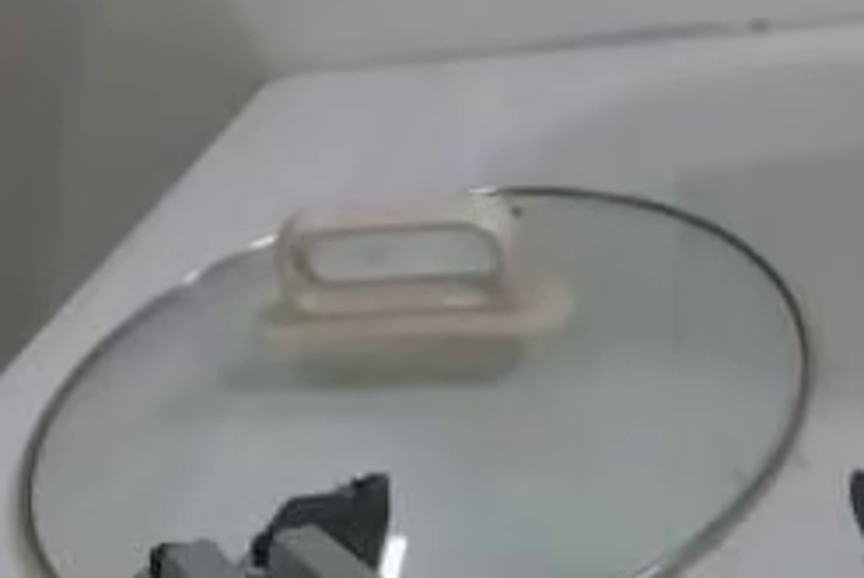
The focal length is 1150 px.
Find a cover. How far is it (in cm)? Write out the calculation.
Position in the image: (418, 394)
Endpoints: (26, 445), (809, 368)
Size in the image = √((809 - 26)² + (445 - 368)²) = 787 px
Real size ≈ 28.6 cm
Distance = focal length × real size / size in the image = 1150 × 28.6 / 787 = 41.8 cm
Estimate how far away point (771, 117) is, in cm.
60.8
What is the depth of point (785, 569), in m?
0.325
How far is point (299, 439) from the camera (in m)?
0.405
